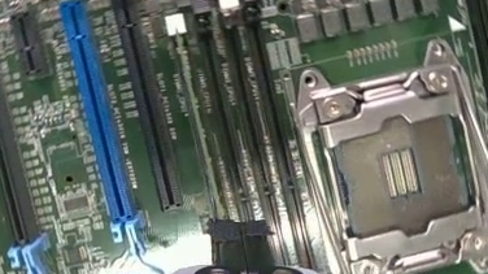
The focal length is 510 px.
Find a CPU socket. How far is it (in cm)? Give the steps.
Location: (404, 173)
Edge pixels: (380, 76), (424, 270)
Span in pixels = √((424 − 380)² + (270 − 76)²) = 199 px
Real span ≈ 8.4 cm
Distance = focal length × real span ÷ span in pixels = 510 × 8.4 ÷ 199 = 21.5 cm
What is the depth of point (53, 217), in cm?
21.3
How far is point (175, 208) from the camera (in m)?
0.213
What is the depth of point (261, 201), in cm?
21.4
